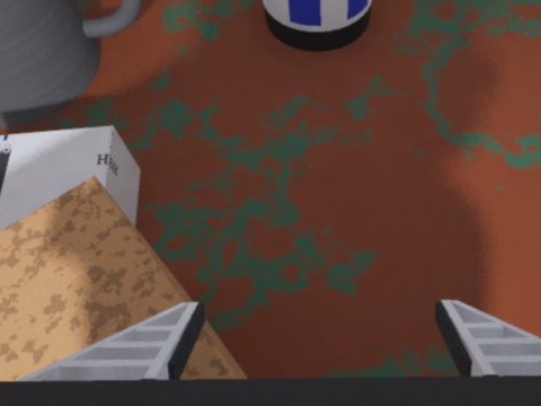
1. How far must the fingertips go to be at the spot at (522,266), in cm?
Around 14.6cm
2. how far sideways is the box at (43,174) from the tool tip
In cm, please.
11.4cm to the left
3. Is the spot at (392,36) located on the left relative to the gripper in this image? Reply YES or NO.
NO
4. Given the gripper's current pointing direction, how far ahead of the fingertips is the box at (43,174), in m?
Around 0.103m
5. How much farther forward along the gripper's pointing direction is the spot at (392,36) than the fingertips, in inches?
Around 8.4in
